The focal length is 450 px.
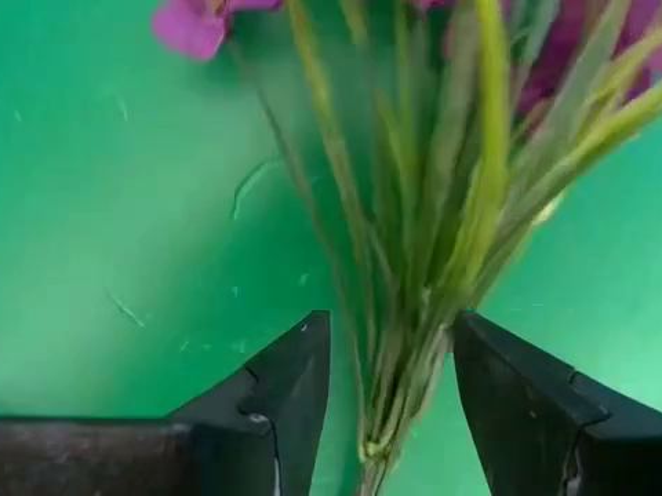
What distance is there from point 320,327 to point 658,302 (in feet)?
0.40

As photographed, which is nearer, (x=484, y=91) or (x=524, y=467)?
(x=524, y=467)

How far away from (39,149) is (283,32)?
74mm

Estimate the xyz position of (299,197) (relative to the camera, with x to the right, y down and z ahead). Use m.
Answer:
(-0.009, -0.014, 0.130)

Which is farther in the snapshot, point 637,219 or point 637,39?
point 637,219

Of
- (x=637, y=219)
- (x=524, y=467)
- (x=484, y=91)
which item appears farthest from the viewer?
(x=637, y=219)

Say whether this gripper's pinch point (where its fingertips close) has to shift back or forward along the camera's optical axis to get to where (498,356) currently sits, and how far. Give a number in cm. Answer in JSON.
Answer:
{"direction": "back", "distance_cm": 3.1}

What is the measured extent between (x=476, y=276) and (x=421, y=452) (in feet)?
0.22

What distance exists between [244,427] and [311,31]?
0.10 meters

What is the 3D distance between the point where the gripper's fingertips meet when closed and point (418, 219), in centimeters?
3.2

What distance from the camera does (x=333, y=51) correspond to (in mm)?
122

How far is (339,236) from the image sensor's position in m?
0.13

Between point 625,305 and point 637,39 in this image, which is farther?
point 625,305

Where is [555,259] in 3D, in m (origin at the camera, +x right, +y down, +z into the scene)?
(0.070, 0.004, 0.139)

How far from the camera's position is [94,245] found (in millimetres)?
128

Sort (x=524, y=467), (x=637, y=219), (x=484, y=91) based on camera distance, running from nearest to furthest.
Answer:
(x=524, y=467)
(x=484, y=91)
(x=637, y=219)

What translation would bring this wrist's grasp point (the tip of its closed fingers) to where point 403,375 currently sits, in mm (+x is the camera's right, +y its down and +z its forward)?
(9, 16, 17)

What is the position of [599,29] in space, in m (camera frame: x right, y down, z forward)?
(0.065, -0.053, 0.107)

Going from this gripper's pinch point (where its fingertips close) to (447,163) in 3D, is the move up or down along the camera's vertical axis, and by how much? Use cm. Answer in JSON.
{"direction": "up", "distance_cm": 4.2}

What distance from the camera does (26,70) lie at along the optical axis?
119 millimetres

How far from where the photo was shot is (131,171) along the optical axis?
0.410 feet

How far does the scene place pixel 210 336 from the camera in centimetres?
13.6

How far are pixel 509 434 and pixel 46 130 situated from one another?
133mm

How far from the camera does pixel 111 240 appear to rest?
12.8 centimetres

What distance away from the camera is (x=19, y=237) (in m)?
0.13

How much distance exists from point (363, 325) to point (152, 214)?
70 millimetres

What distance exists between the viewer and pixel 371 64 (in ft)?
0.40
